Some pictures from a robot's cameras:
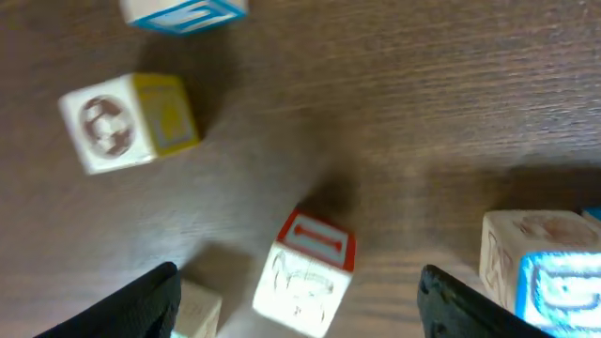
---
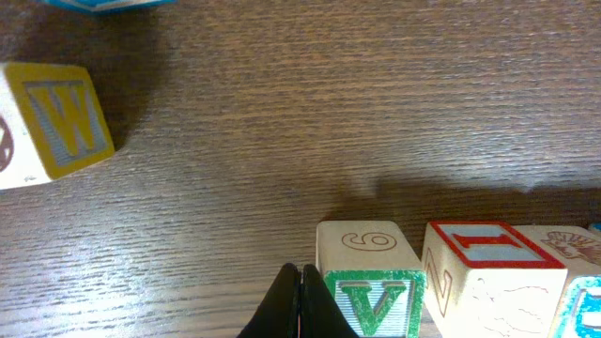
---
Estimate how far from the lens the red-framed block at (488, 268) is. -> About 8.6 centimetres
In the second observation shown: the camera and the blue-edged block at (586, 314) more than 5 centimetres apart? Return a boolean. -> True
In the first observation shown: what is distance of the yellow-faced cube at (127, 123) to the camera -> About 10.4 centimetres
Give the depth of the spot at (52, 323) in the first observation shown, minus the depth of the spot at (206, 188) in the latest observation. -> 8.0 centimetres
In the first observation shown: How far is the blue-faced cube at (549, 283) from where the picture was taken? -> About 8.6 centimetres
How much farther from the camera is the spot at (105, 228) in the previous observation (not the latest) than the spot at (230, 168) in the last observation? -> 5.2 centimetres
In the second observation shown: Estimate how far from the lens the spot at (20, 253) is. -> About 11.9 centimetres
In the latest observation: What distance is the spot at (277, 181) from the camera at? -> About 10.9 centimetres
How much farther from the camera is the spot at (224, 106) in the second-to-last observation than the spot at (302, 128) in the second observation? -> 2.3 centimetres
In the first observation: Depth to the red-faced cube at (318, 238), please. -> About 11.5 centimetres
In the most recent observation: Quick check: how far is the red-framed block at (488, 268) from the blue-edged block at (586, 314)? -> About 3.3 centimetres
